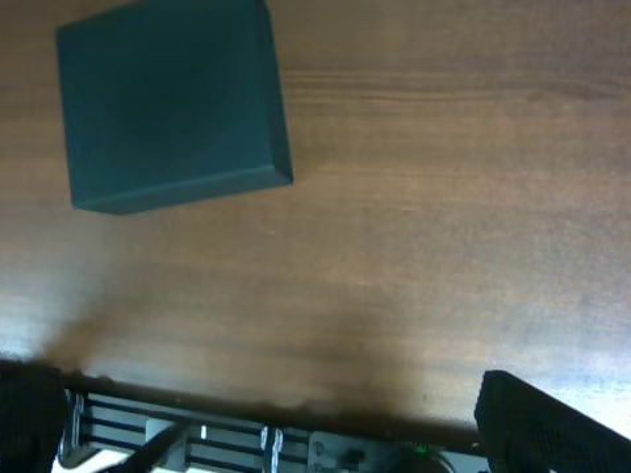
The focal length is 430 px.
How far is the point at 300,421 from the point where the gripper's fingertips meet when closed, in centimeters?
36.9

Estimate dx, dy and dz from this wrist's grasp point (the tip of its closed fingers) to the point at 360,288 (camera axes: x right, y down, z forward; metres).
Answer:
(0.054, 0.017, 0.333)

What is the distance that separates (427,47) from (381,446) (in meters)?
0.377

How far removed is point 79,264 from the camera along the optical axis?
0.479m

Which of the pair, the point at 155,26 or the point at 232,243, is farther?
the point at 232,243

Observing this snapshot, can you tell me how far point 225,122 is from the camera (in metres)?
0.367

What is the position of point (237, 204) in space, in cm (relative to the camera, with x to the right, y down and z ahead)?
(-8.4, -3.4, 45.1)

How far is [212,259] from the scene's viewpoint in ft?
1.486

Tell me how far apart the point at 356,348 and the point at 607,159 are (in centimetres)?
28.0

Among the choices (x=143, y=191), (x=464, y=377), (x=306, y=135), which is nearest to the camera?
(x=143, y=191)

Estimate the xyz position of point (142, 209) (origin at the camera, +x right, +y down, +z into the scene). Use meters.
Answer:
(-0.189, -0.029, 0.449)

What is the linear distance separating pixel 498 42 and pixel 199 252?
1.182 feet

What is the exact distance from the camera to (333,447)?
1.307 feet

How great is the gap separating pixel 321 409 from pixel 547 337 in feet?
0.715

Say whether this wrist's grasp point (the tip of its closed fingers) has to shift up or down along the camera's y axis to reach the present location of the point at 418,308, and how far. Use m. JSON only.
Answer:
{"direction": "down", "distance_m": 0.034}

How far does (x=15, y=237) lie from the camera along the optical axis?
495 millimetres

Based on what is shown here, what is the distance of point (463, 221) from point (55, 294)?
1.516ft

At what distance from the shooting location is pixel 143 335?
0.462 m

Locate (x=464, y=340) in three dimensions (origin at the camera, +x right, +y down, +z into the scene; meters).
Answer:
(0.137, 0.097, 0.410)

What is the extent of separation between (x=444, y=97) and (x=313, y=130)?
0.424 ft

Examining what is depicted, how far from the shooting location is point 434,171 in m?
0.420

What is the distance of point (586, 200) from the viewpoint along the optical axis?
1.309 feet

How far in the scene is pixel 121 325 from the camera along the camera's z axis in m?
0.467

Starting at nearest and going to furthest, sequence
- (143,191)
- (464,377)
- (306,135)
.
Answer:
(143,191) < (464,377) < (306,135)

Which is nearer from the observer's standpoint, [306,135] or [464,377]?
[464,377]

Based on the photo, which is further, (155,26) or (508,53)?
(508,53)

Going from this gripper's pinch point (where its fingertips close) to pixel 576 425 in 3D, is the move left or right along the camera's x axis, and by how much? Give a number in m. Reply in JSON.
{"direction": "right", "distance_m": 0.051}
